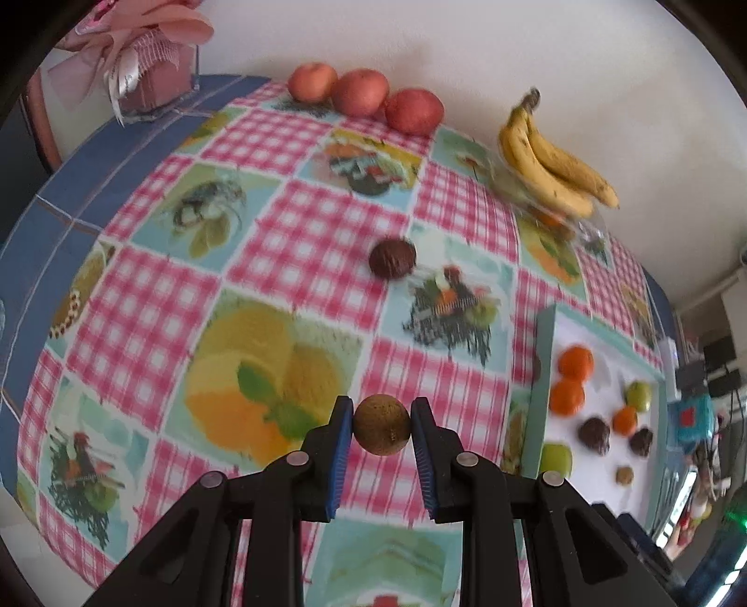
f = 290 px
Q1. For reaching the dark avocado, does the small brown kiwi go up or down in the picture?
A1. Up.

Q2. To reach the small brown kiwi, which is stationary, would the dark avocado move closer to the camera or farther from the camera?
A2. Closer.

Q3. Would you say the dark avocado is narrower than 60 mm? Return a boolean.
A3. True

